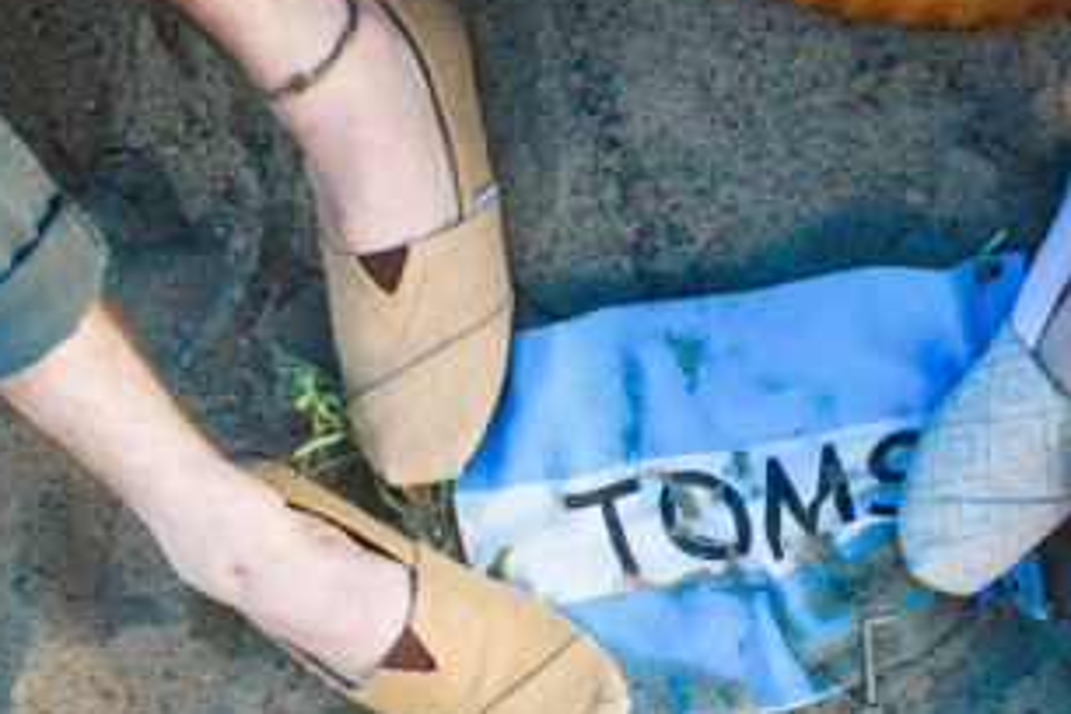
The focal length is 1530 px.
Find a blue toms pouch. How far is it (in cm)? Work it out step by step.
Location: (729, 481)
Edge pixels: (533, 593), (1023, 271)
Size in the image = √((1023 − 533)² + (593 − 271)²) = 586 px
Actual size ≈ 32.2 cm
Depth = focal length × actual size / size in the image = 1530 × 32.2 / 586 = 84.1 cm
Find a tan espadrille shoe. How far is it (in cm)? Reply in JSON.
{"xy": [428, 281], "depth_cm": 78.8}
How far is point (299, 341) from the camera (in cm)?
85.4
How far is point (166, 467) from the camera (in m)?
0.707
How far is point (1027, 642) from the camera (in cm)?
83.4
